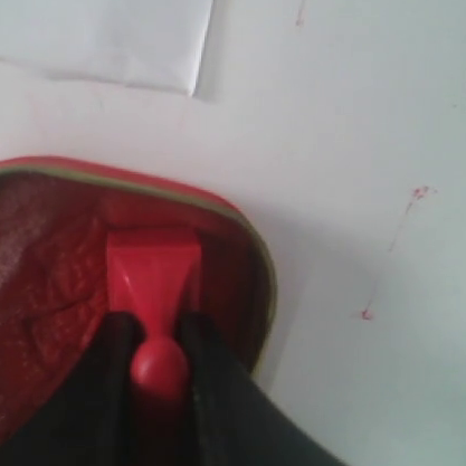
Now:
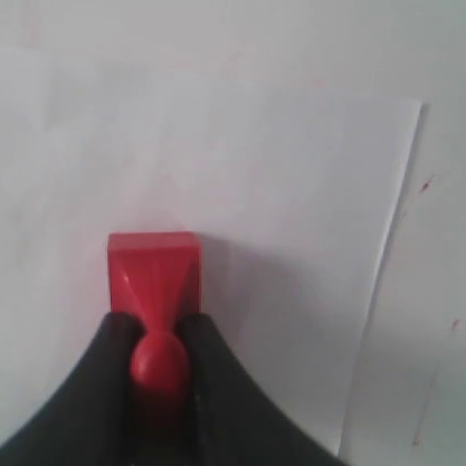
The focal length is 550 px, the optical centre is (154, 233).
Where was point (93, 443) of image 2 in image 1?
on the gripper
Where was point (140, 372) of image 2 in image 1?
moved
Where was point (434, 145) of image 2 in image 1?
out of view
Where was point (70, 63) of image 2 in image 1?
out of view
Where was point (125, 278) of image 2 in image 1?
moved
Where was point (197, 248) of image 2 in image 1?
moved
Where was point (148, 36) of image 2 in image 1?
out of view
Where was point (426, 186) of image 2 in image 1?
out of view
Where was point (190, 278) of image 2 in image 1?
moved
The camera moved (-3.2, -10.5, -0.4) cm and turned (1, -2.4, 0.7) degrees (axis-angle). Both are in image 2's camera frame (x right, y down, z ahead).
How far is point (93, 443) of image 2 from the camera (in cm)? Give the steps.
Match in image 1: it moves with the camera, so can't triangulate
Depth by eye: about 7.4 cm
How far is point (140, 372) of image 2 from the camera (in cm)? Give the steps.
Match in image 1: it moved, so can't triangulate
Depth by eye: about 9.7 cm
